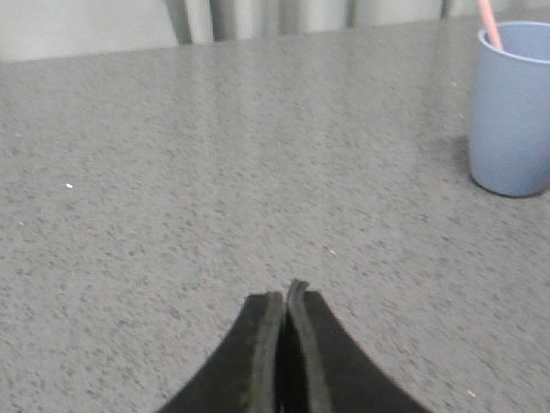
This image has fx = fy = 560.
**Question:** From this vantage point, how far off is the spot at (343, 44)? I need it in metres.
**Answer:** 0.670

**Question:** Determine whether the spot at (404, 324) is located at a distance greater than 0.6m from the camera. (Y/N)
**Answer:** N

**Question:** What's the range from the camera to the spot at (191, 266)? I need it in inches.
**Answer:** 13.7

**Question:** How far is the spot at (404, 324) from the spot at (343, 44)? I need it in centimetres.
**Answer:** 44.6

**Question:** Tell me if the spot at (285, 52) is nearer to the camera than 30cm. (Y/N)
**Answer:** N

